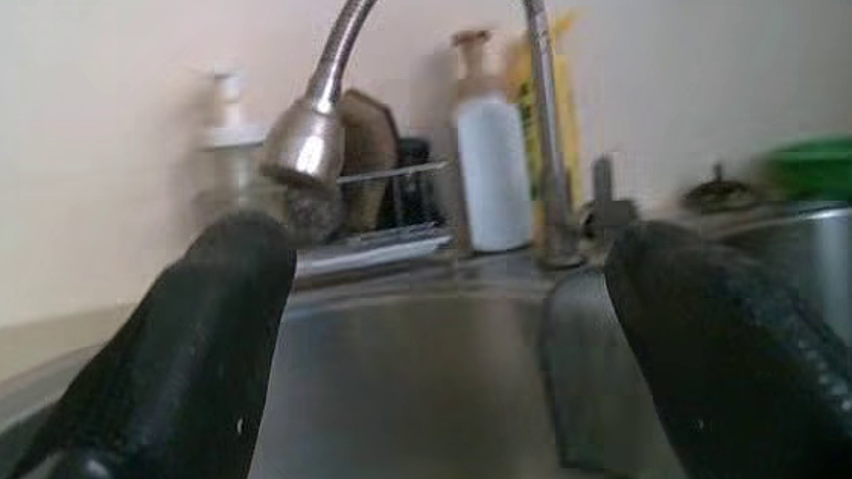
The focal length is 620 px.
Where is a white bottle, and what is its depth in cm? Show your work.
Location: (486, 119)
Edge pixels: (474, 30), (505, 250)
Size in pixels = √((505 - 474)² + (250 - 30)²) = 222 px
True size ≈ 19.6 cm
Distance = focal length · true size / size in pixels = 620 · 19.6 / 222 = 54.7 cm
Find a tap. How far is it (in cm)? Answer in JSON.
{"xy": [306, 139], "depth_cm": 31.0}
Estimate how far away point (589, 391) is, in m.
0.402
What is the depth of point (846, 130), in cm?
79.0
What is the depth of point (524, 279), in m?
0.478
